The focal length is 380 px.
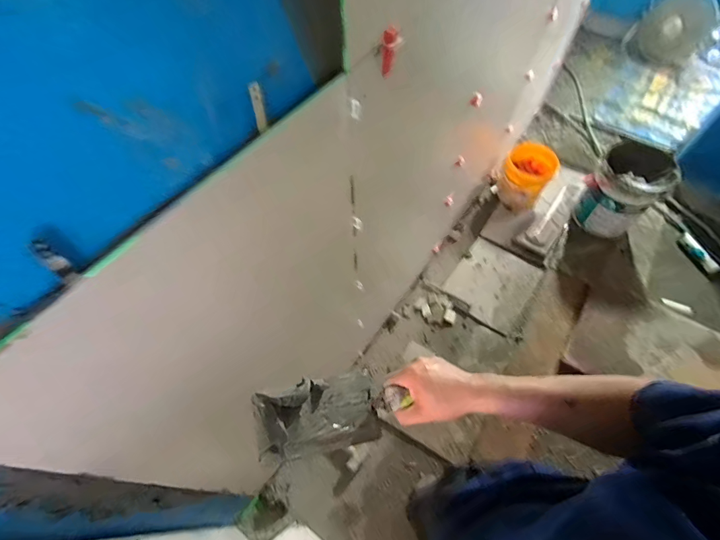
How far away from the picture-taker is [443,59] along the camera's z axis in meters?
1.407

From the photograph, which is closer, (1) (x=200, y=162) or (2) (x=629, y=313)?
(1) (x=200, y=162)

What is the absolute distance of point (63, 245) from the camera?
1.132 ft

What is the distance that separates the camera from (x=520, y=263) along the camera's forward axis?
178.7cm

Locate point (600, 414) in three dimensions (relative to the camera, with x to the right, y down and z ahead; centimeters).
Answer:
(27.0, 16.3, 42.5)

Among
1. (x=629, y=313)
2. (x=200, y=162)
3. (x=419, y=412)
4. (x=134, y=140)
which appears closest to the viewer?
(x=134, y=140)

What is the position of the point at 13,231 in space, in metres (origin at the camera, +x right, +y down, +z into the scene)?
(-0.284, -0.032, 0.310)

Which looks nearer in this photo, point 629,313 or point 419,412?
point 419,412

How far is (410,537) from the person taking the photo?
1250 millimetres

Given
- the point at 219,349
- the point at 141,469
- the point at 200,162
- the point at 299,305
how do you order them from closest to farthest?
the point at 200,162 → the point at 141,469 → the point at 219,349 → the point at 299,305

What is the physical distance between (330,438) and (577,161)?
227.1 centimetres

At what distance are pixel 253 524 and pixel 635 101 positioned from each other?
287.3 cm

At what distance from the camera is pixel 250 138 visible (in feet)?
1.522

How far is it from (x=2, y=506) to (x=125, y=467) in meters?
0.153

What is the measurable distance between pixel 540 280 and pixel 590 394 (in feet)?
4.735

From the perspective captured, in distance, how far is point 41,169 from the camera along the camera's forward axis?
0.307 meters

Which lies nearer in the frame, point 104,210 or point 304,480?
point 104,210

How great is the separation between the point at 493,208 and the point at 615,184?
0.540 metres

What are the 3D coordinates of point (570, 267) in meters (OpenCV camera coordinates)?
(0.993, -0.014, 1.785)

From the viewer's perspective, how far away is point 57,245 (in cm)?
34.1

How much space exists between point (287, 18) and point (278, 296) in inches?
21.92

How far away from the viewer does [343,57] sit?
0.521m

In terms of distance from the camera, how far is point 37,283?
1.128 feet
